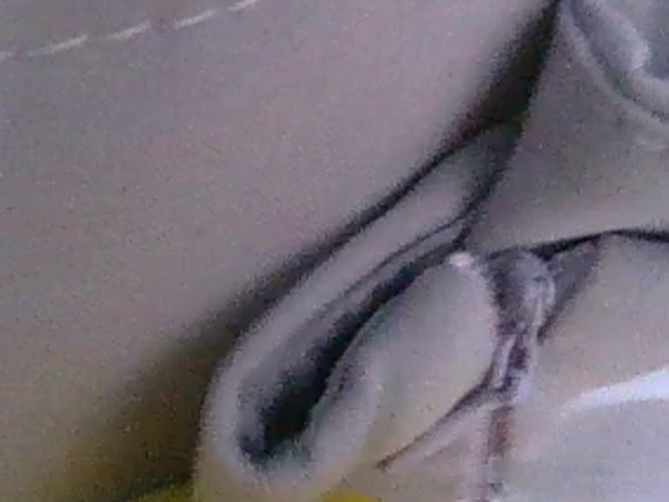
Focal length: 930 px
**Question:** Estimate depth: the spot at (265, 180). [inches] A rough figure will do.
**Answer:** approximately 3 in

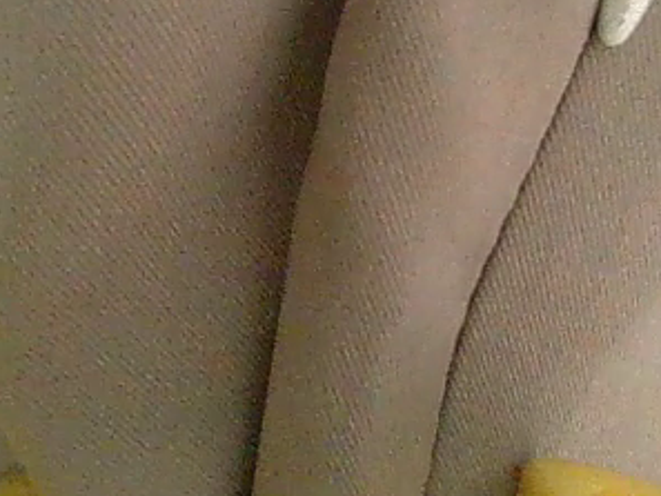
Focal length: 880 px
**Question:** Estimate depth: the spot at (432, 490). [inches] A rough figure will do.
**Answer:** approximately 3 in

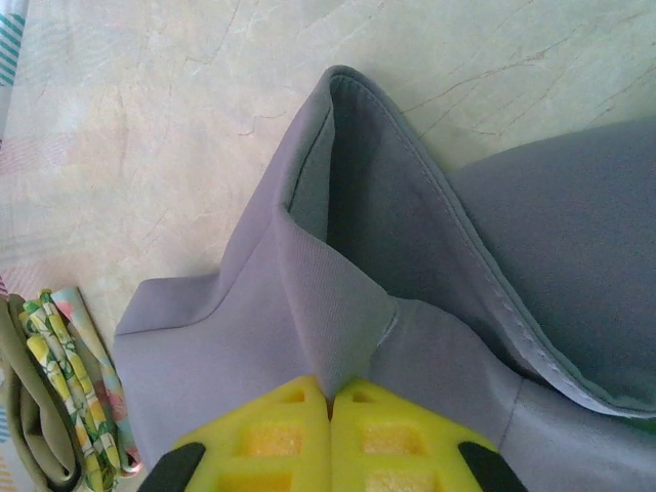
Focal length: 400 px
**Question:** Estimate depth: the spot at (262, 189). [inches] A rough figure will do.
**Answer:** approximately 7 in

